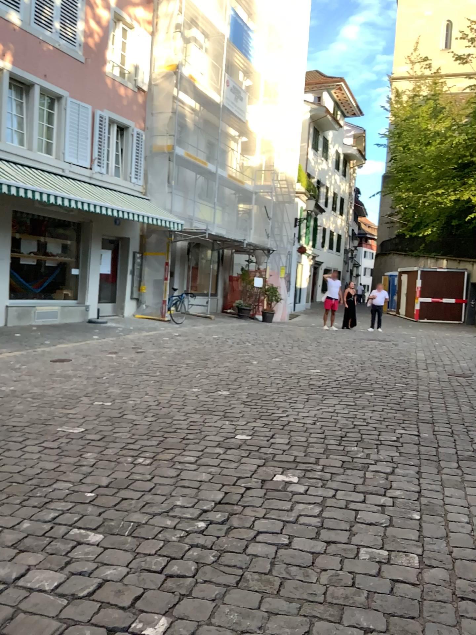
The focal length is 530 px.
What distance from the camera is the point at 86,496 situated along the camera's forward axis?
295 cm

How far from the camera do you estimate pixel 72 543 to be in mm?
2445

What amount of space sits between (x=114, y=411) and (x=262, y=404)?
136cm

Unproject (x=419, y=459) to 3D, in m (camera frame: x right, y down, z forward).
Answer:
(1.23, 1.00, 3.59)

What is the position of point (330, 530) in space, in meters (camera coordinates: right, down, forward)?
(0.45, 1.06, 2.57)

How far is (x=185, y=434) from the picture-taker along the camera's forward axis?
4082mm

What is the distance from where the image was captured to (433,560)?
2.31 m

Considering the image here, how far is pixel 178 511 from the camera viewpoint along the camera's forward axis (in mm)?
2770

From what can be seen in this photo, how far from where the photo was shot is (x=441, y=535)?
2531 mm

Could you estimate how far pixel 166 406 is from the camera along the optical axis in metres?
4.89

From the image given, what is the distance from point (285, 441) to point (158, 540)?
1627 millimetres

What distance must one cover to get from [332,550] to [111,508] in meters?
1.16

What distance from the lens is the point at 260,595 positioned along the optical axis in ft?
6.78

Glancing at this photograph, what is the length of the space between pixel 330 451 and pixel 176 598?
1.89m

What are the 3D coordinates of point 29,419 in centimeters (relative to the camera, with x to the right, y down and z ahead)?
(-174, 91, 447)

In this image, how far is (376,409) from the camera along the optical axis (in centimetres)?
482

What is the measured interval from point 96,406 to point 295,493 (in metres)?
2.48
